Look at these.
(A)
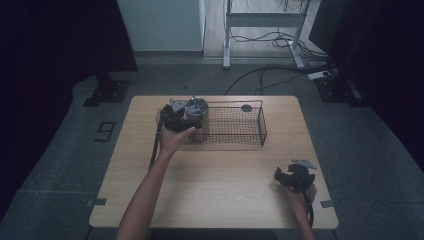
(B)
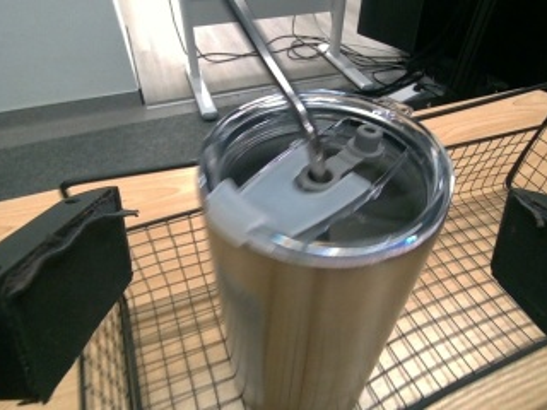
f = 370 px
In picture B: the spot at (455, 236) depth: 31.1 centimetres
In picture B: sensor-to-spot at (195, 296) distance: 27.4 centimetres
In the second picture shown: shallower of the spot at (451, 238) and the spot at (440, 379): the spot at (440, 379)
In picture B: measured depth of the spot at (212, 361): 24.0 centimetres
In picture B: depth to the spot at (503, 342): 24.5 centimetres
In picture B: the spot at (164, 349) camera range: 24.6 centimetres
